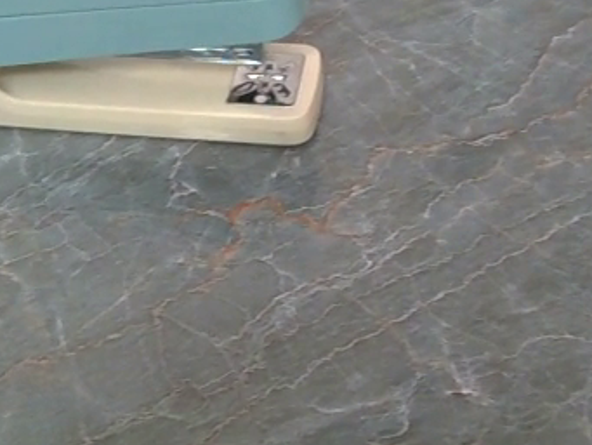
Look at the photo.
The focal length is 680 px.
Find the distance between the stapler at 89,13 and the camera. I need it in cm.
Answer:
19.5 centimetres.
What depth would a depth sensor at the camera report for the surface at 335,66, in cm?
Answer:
24.6 centimetres.
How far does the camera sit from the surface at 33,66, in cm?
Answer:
22.5 centimetres.
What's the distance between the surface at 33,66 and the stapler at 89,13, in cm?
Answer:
4.1 centimetres.
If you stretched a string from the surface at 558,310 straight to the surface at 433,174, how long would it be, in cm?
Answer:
5.7 centimetres.
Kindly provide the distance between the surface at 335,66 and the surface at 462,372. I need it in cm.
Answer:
12.5 centimetres.
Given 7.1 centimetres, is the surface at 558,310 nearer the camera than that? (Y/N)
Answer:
N.
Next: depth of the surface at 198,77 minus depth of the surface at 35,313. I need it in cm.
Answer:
3.6 centimetres.
